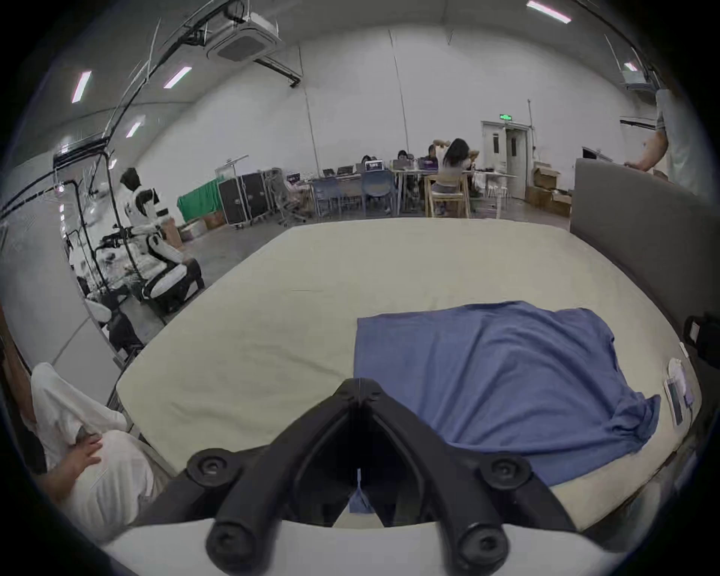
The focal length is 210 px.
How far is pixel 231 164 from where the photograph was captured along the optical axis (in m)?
5.678

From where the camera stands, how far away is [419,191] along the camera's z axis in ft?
13.635

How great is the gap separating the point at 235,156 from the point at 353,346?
805.2 centimetres

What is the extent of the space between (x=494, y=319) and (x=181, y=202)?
1045.7cm

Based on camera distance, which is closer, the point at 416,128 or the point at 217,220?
the point at 416,128

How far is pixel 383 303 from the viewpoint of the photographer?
0.561 m

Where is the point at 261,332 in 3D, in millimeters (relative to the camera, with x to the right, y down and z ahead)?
(-260, 114, 515)

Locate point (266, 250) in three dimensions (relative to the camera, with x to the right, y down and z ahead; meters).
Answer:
(-0.535, -0.221, 1.127)

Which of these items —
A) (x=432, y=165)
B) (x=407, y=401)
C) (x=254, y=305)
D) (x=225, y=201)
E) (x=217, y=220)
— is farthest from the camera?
(x=217, y=220)

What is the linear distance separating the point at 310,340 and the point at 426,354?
25.9cm

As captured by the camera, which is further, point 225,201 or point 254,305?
point 225,201

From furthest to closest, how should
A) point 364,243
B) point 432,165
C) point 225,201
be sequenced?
point 225,201 > point 432,165 > point 364,243

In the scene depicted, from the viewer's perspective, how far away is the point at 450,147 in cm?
205.3

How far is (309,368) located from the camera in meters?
0.404

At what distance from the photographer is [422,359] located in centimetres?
38.3

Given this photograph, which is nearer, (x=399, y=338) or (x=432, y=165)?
(x=399, y=338)

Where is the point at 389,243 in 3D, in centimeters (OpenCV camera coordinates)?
(12.9, -20.1, 92.8)

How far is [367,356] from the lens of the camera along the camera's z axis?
0.411 metres

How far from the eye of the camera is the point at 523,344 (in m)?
0.355

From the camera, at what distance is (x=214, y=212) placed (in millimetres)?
5915

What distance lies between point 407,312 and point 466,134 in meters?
6.056

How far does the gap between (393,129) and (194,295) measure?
18.488ft

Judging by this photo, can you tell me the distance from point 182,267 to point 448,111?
6.361 meters
